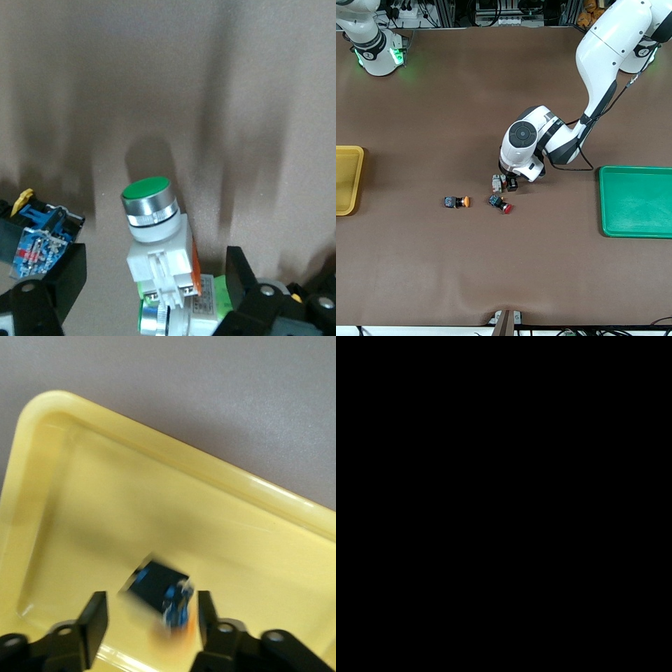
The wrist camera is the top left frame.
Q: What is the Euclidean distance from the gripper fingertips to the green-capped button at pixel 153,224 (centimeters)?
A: 4.1 centimeters
